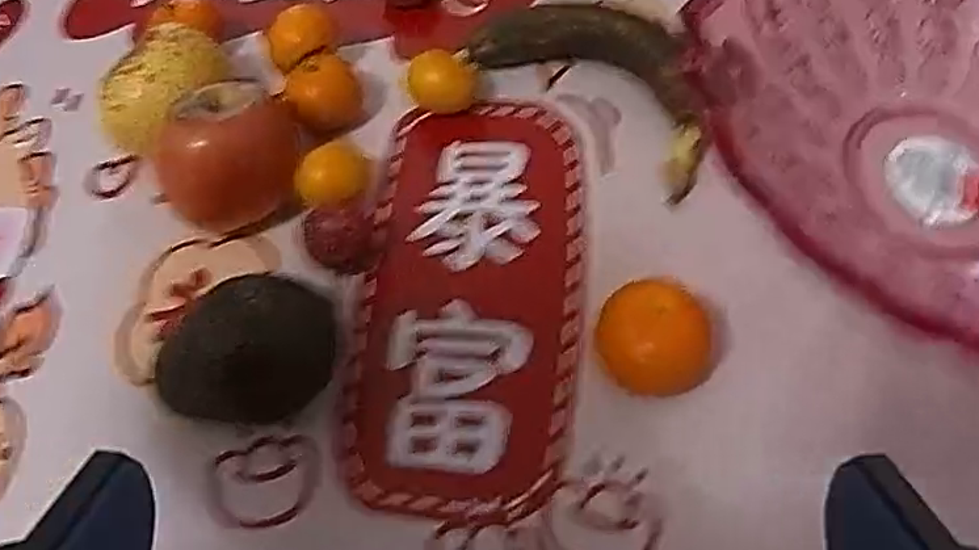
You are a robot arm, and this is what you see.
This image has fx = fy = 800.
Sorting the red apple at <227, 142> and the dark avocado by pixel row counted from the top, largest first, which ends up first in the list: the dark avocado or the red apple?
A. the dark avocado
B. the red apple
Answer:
A
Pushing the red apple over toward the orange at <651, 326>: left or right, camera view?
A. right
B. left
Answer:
A
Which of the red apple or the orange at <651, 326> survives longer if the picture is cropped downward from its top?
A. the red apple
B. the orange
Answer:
B
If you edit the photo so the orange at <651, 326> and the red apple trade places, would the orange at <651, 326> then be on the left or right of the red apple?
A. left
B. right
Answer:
A
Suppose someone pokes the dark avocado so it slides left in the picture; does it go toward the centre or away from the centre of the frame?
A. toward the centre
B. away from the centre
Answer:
B
